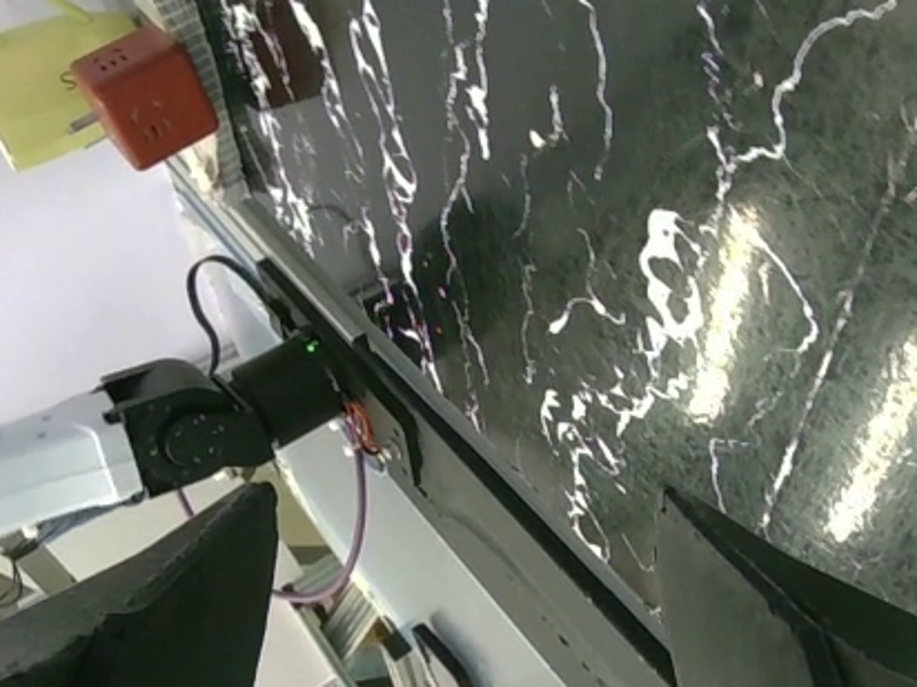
### From the camera's view, can you rule out the yellow mug being to the left of the red block at <145, 94>?
no

### If the frame were rotated by two half-turns, where would the red block at <145, 94> sit relative to the yellow mug, right or left?
right

